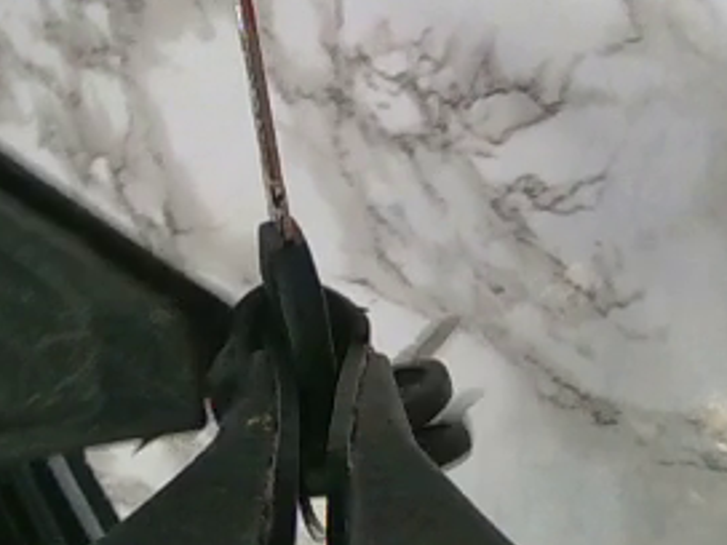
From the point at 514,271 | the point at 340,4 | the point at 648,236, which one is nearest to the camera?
the point at 648,236

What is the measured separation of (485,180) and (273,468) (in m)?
0.199

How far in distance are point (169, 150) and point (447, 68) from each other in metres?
0.132

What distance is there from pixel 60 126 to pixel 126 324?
0.348 m

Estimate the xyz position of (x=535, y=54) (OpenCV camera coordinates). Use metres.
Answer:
(0.047, -0.059, 0.282)

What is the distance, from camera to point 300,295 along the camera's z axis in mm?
149

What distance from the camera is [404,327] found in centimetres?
30.8

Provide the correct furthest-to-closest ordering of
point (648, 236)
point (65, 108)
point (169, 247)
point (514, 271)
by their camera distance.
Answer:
point (65, 108), point (169, 247), point (514, 271), point (648, 236)

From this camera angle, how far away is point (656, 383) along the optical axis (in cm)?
25.3

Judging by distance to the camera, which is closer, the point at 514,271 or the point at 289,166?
the point at 514,271

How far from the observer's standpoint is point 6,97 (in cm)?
47.9

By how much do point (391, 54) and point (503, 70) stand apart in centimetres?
4.3

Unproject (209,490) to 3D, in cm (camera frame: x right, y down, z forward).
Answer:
(-1.4, 2.0, 9.7)

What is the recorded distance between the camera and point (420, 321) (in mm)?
304

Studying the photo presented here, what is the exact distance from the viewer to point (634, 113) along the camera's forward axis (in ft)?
0.856

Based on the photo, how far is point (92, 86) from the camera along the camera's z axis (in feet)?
1.415

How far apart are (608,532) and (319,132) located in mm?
154

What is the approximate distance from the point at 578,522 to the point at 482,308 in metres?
0.062

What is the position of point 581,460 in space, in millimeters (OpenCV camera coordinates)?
(55, 47, 266)

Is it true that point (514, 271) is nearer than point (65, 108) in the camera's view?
Yes

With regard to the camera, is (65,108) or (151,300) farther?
(65,108)

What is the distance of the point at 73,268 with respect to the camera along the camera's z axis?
119mm

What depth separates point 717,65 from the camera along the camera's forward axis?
24.7 cm
